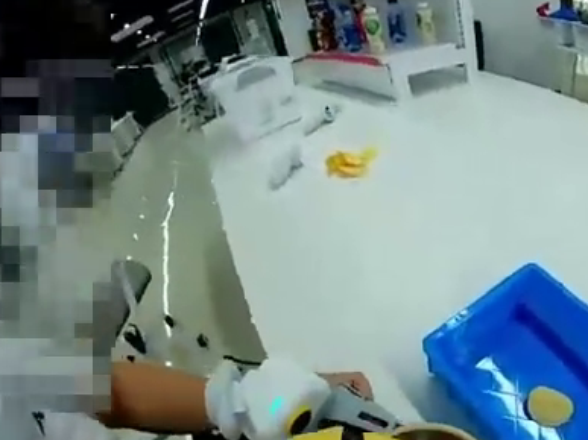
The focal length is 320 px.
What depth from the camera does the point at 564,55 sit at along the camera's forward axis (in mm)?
1566

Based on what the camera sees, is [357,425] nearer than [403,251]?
Yes

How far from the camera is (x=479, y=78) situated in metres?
1.051

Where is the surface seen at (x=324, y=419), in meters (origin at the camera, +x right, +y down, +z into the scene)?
(0.019, 0.159, 0.221)

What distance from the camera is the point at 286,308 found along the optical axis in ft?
1.519

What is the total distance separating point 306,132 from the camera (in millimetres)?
994

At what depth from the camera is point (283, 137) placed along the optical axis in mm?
1036

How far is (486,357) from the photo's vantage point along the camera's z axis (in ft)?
0.934

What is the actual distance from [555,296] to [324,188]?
0.504m

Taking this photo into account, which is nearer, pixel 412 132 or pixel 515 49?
pixel 412 132

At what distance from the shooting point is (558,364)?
0.235 m

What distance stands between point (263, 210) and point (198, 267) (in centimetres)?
158.4

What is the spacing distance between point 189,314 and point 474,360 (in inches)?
69.77

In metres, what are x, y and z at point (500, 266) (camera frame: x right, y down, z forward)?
(0.285, 0.057, 0.376)

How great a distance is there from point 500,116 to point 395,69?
0.370 meters

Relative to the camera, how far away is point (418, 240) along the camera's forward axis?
472mm

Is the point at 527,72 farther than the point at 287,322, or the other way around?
the point at 527,72

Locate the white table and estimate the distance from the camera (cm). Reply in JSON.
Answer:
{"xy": [464, 214], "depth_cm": 48.0}
